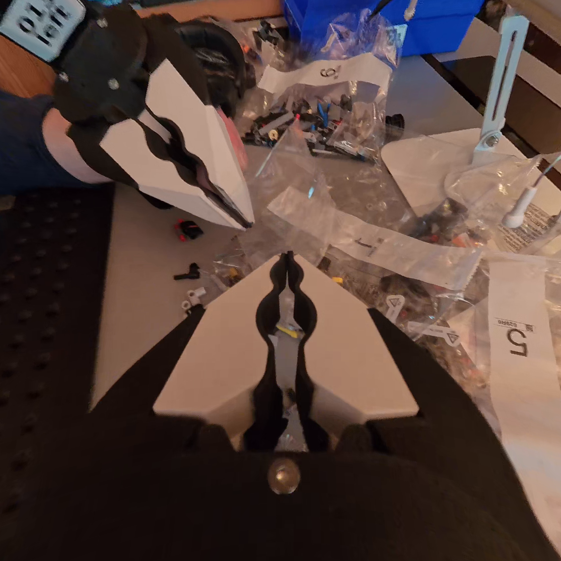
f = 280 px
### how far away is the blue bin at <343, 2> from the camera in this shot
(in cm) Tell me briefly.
The camera is separated from the blue bin at <343, 2> by 39.8 cm.

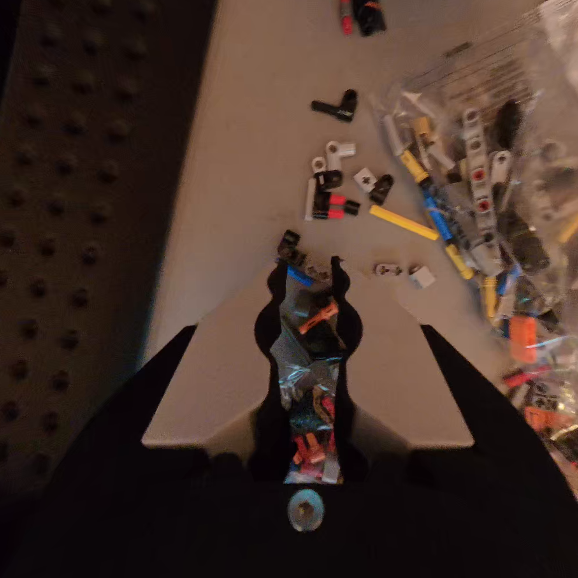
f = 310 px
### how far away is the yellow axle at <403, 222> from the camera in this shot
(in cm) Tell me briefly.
The camera is separated from the yellow axle at <403, 222> by 16.9 cm.

